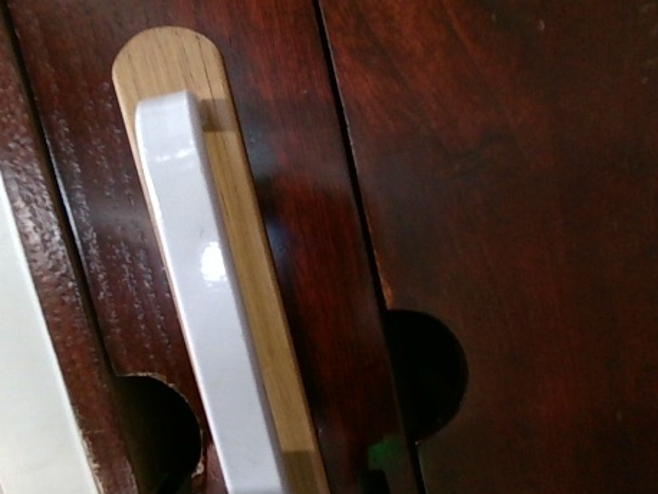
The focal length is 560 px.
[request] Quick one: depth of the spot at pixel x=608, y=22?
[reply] 15.5 centimetres
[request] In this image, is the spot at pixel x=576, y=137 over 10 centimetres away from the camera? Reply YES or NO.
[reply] YES
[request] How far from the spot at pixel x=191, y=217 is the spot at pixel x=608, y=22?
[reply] 12.1 centimetres
